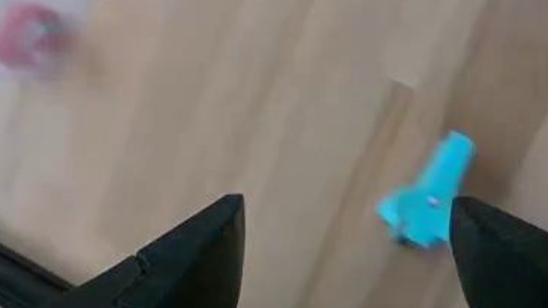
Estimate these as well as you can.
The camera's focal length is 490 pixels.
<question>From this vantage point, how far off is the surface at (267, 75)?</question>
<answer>243 mm</answer>
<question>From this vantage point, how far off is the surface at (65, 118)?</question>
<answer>275 mm</answer>
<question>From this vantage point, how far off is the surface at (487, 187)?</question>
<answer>217 mm</answer>
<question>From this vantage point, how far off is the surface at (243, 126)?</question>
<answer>247 mm</answer>
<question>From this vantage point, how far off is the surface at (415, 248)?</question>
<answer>227 mm</answer>
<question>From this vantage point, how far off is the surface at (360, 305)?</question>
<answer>235 mm</answer>
